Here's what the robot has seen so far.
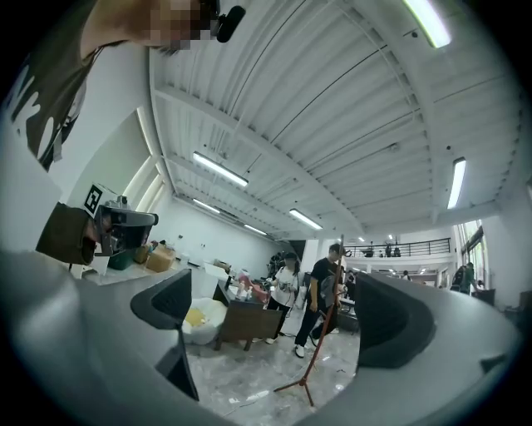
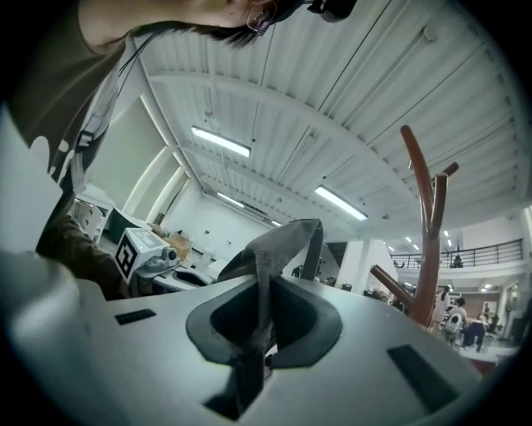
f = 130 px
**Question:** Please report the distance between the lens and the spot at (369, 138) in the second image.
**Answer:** Approximately 112 cm.

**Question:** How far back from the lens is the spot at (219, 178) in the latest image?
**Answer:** 424 cm from the camera.

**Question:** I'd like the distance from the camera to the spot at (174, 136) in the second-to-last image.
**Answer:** Maybe 211 cm.

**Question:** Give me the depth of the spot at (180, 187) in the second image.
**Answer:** It's about 419 cm away.

